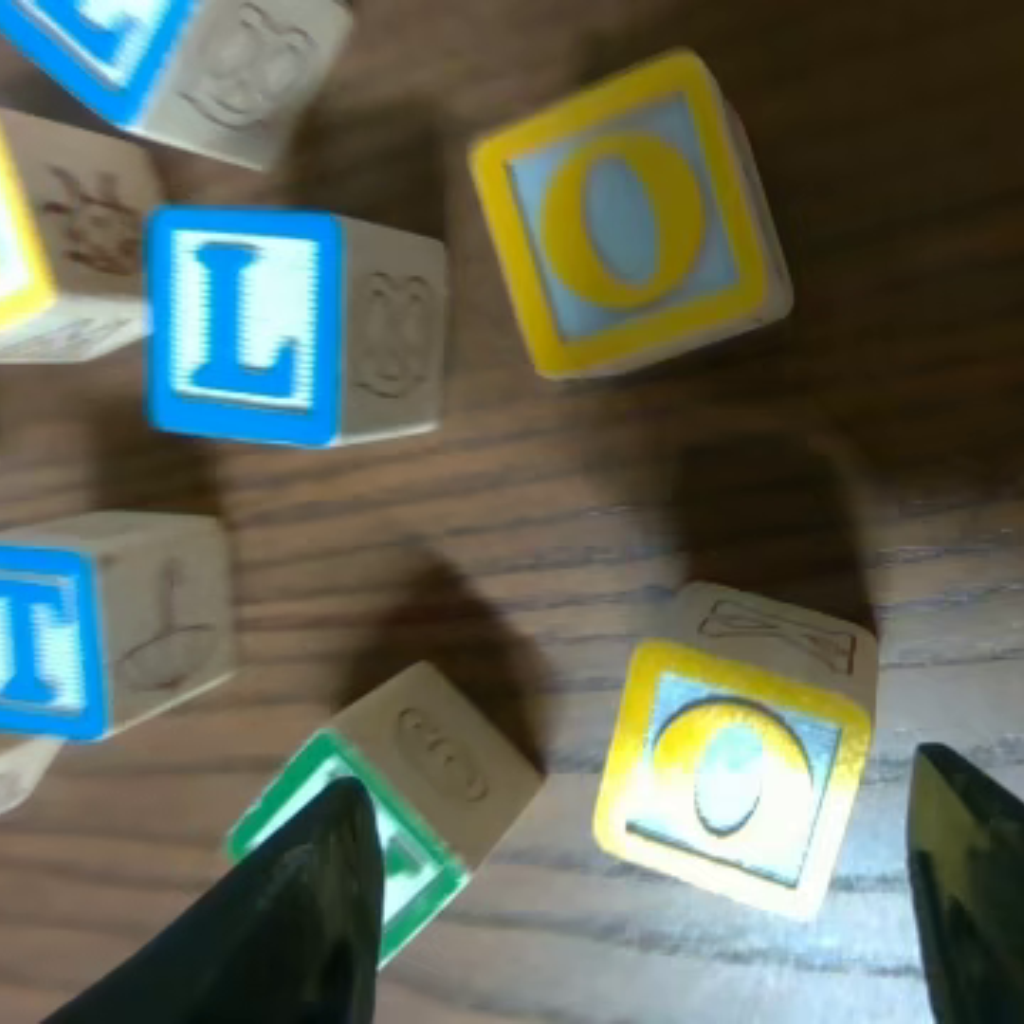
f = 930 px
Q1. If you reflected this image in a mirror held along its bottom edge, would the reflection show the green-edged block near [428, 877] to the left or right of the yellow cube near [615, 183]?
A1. left

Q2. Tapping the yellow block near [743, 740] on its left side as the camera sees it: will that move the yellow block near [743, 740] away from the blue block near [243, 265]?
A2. yes

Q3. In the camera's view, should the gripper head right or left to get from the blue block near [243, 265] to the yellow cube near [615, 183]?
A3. right

